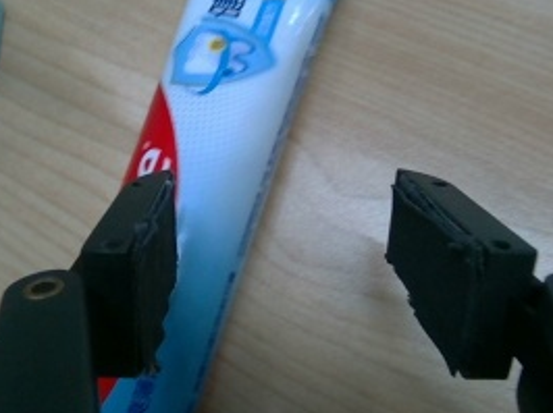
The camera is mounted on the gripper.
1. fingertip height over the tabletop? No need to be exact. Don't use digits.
Twenty-nine millimetres.
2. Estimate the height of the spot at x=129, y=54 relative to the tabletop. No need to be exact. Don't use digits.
Zero millimetres.
